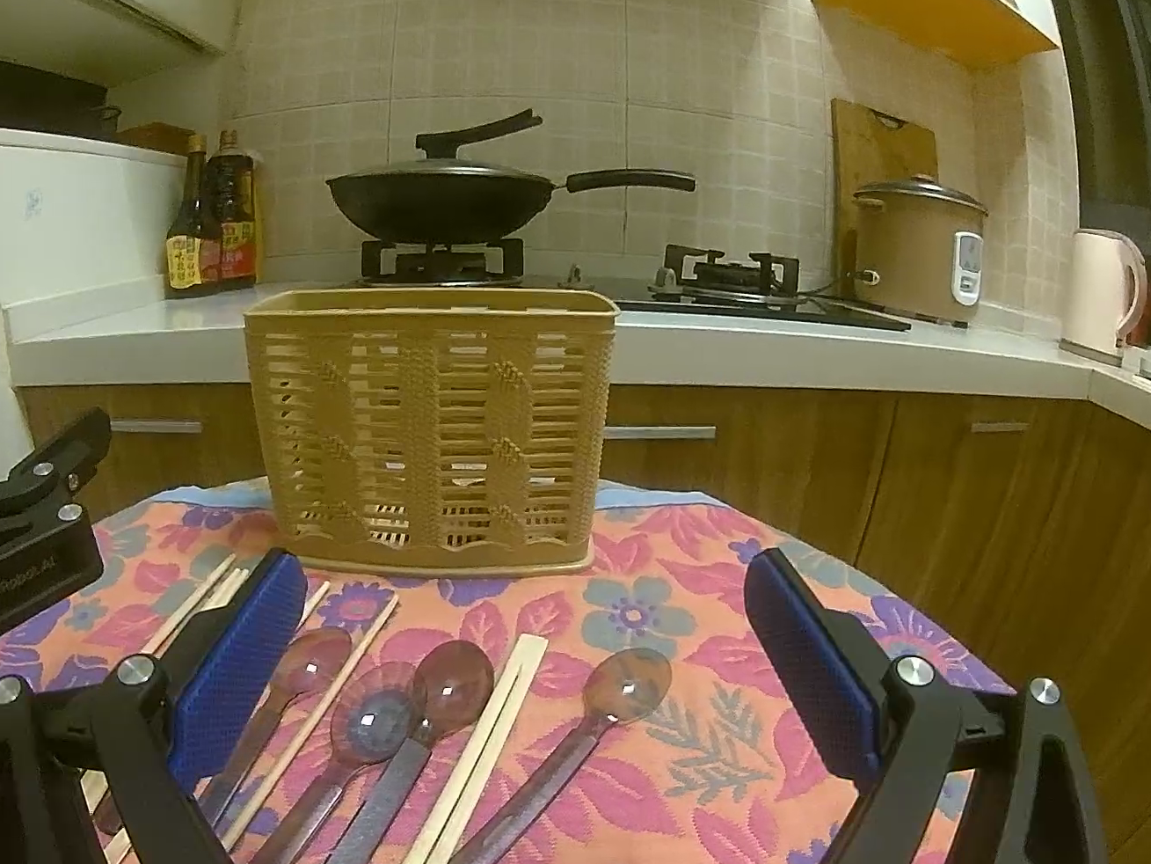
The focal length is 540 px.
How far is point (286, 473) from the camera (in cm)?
26.8
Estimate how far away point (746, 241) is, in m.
0.995
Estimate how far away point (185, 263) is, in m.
0.704
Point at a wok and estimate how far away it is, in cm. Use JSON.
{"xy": [445, 195], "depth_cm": 59.5}
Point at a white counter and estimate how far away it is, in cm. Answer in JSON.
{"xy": [753, 345], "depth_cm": 43.9}
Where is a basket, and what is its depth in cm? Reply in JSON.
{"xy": [430, 446], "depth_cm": 26.1}
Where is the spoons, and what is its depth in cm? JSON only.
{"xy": [445, 690], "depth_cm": 20.4}
